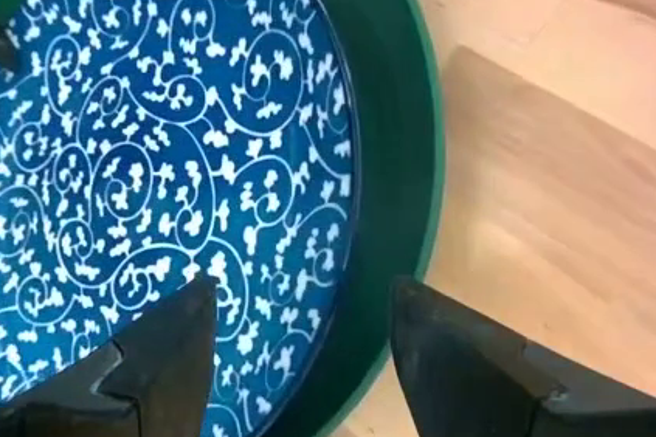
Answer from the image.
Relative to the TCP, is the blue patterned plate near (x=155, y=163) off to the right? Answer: Nope.
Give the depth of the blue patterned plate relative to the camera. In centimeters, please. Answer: 18.6cm.
